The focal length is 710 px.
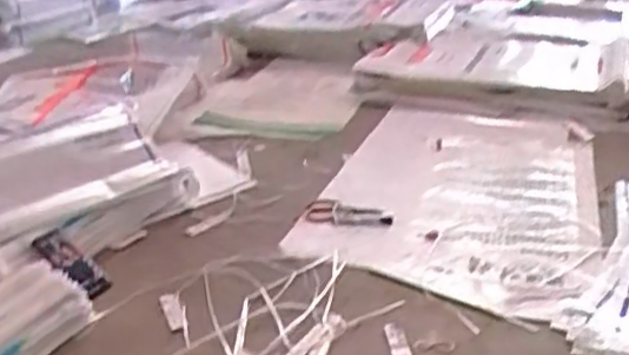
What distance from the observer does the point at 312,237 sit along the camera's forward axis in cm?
158.0

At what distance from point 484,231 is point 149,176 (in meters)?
0.873

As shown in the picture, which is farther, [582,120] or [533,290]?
[582,120]

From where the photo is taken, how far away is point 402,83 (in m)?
2.367

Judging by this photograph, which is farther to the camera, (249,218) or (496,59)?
(496,59)

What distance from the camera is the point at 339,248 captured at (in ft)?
5.124

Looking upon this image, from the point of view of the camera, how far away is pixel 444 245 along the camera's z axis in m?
1.554

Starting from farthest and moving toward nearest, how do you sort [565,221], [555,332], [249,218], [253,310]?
[249,218]
[565,221]
[253,310]
[555,332]

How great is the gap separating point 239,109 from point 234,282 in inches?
42.85

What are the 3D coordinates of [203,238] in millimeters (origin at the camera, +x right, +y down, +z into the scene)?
(-282, 156, 1821)

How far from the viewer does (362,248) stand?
5.152ft

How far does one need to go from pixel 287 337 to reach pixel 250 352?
0.075 m

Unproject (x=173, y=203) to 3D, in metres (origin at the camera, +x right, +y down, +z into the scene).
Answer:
(-0.364, 0.068, 1.862)

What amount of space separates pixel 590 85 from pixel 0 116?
84.52 inches

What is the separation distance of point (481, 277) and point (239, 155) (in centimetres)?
90.5

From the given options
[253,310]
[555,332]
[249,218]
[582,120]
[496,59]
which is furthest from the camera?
[496,59]

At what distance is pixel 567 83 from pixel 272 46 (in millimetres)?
1114

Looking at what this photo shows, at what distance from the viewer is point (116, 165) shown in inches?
71.41

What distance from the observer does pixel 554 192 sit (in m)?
1.758

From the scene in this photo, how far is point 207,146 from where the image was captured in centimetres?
237.6

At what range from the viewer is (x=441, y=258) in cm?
150.2

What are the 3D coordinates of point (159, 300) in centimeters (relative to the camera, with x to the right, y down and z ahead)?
(-31.4, 24.9, 145.5)
